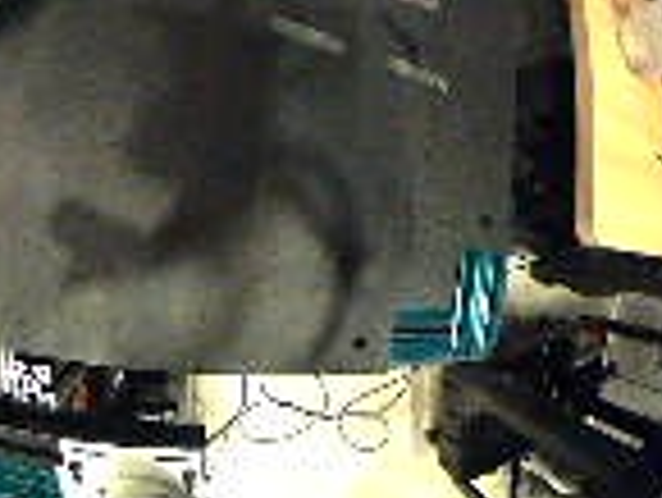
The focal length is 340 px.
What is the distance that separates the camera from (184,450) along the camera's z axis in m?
0.26

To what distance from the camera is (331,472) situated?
1113 mm

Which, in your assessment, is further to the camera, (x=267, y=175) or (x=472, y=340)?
(x=472, y=340)

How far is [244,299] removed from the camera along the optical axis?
0.20 meters

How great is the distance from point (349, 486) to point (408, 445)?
27.8 cm

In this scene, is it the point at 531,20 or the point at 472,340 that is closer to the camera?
the point at 472,340

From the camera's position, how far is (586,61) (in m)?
0.30

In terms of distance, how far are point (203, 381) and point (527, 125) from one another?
4.560ft

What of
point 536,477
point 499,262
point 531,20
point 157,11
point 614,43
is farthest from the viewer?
point 536,477

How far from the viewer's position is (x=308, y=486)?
1.09 m

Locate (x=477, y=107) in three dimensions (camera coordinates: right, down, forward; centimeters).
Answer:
(11.1, -10.9, 23.4)

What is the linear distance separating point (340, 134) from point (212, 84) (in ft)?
0.27

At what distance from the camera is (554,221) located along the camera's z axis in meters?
0.70

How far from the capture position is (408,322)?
0.25m

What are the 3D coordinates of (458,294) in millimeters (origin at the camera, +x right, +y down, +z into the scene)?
(98, 36, 249)

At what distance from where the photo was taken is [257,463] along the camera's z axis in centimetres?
104.1

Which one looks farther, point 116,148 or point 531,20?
point 531,20

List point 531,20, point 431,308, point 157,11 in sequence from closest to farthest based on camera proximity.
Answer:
point 157,11, point 431,308, point 531,20

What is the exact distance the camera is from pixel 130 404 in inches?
23.87

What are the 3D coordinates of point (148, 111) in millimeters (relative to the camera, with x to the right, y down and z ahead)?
(-106, -77, 175)

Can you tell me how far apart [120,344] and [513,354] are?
138.9 cm

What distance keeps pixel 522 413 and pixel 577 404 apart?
680 millimetres

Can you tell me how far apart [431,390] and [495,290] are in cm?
110.0
